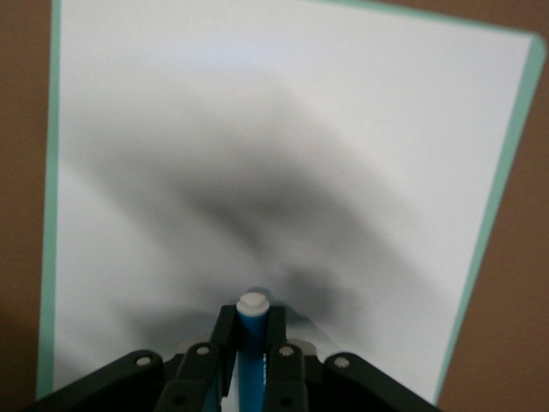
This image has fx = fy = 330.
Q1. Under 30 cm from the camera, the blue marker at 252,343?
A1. yes

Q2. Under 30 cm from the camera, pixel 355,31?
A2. yes

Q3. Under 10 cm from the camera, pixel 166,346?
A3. no

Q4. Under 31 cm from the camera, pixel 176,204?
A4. yes

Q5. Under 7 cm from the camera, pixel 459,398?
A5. no

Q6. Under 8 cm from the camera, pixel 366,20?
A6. no

